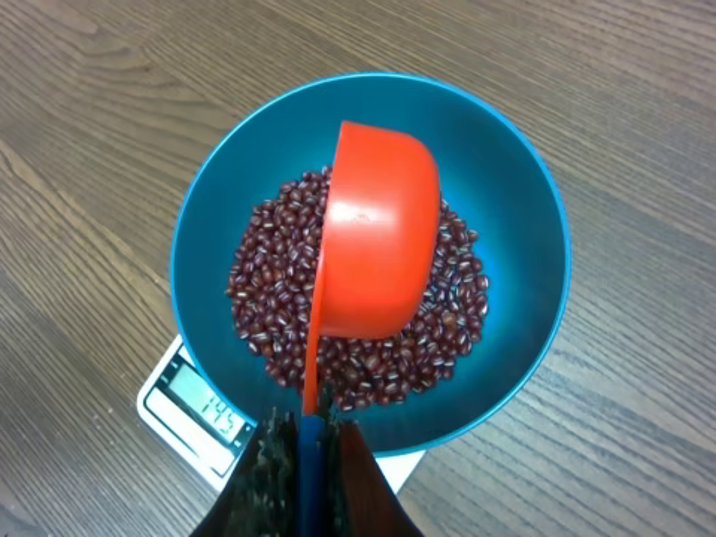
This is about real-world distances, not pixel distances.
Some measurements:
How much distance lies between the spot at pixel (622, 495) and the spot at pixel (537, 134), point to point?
roughly 8.5 in
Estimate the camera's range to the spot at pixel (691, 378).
Estimated at 10.8 in.
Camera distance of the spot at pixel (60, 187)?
About 13.7 in from the camera.
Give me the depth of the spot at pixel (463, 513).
Roughly 10.4 in.
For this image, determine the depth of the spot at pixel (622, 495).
10.3 in or so.
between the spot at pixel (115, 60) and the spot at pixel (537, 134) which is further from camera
It would be the spot at pixel (115, 60).
